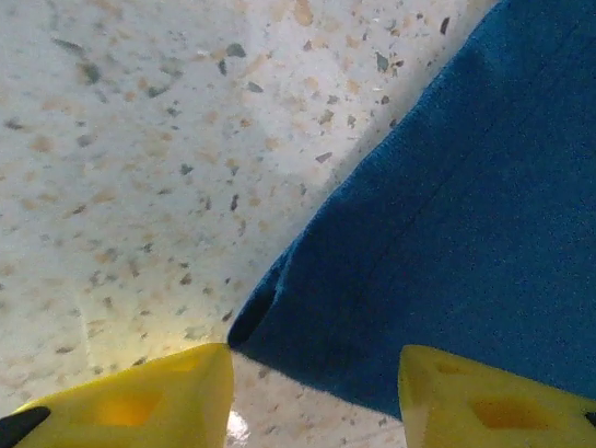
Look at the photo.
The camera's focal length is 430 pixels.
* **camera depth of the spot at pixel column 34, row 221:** 7.6 centimetres
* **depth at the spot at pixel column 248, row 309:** 9.3 centimetres
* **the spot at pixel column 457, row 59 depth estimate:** 8.7 centimetres
